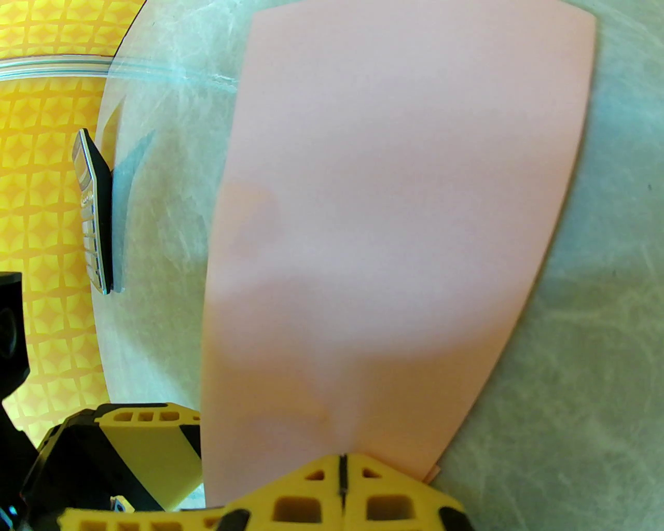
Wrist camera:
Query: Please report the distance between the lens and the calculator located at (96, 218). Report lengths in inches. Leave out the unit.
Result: 10.6
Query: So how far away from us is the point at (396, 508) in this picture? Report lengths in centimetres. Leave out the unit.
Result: 7.0
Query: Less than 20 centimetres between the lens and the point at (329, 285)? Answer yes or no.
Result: Yes.
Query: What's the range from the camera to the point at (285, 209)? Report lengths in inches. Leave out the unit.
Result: 3.9
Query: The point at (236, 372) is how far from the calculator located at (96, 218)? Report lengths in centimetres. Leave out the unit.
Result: 26.5
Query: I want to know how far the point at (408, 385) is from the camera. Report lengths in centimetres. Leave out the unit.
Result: 7.6
